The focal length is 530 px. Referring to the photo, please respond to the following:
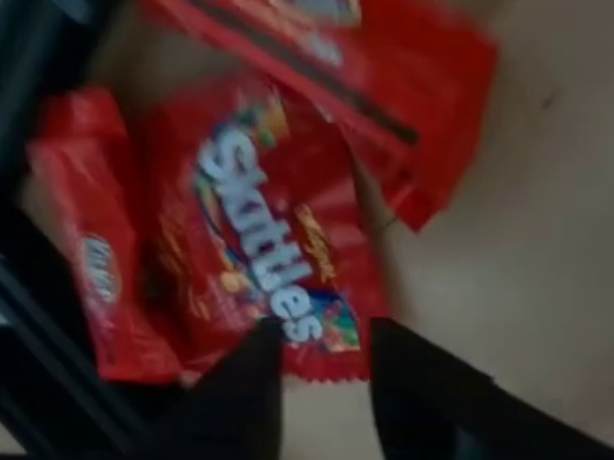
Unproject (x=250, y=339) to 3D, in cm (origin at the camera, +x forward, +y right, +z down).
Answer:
(9.2, -1.0, 2.0)

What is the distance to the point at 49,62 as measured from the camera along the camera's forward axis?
126 mm

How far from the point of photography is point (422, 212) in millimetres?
102

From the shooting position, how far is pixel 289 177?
4.68 inches

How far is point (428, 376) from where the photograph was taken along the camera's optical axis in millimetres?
77

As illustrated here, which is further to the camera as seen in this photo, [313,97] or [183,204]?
[183,204]

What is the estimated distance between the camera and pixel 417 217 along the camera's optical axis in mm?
103

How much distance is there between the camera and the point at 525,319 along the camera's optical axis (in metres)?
0.12

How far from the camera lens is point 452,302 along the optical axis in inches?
5.02

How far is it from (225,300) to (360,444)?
2.45 inches

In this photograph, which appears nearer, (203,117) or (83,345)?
(203,117)

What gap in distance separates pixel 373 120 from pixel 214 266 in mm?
58

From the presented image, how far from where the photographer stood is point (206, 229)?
0.426 ft

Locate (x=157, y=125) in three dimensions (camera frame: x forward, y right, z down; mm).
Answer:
(138, -40, -28)

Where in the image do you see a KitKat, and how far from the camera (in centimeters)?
[98, 271], 14.7 centimeters

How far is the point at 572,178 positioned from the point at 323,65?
5.5 cm

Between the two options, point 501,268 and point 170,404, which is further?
point 170,404

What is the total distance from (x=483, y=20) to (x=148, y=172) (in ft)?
0.29
